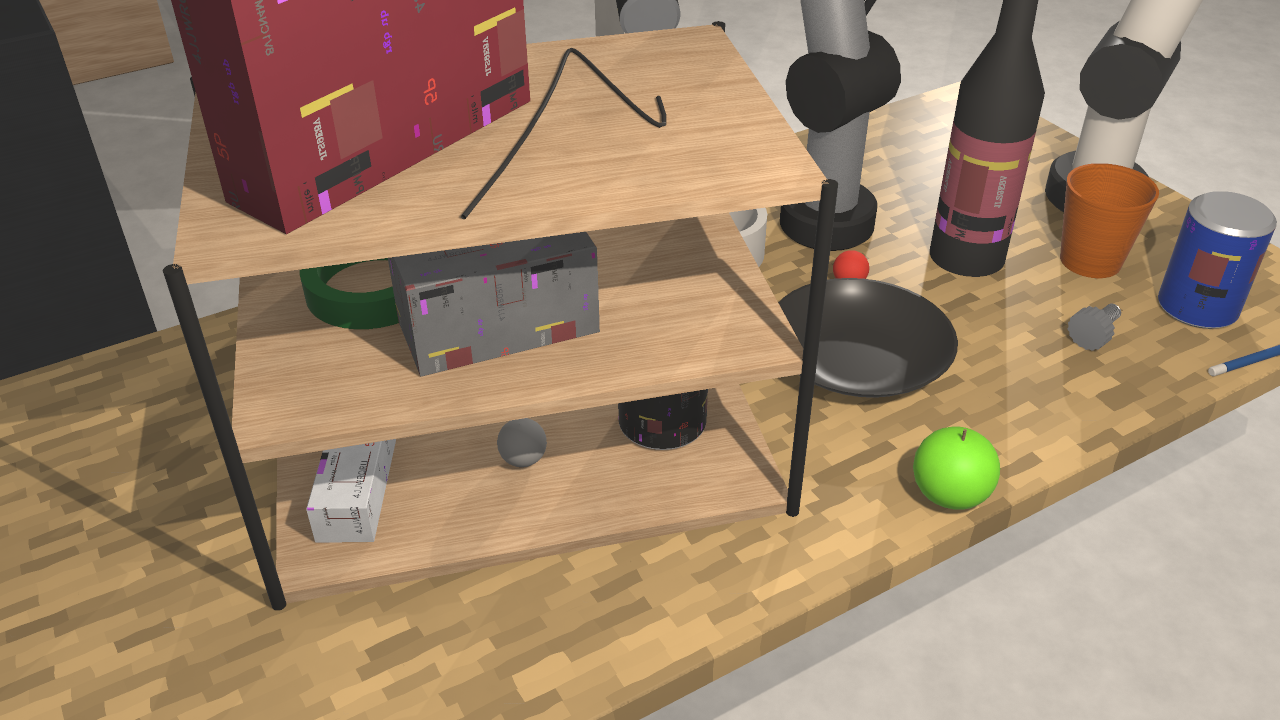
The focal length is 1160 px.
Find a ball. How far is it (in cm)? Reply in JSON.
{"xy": [521, 442], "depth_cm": 91.5}
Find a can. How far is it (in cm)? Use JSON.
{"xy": [1216, 259], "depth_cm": 104.5}
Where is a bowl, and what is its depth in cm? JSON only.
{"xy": [875, 337], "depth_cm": 108.1}
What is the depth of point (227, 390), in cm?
103.4
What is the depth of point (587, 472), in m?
0.936
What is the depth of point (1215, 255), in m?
1.044
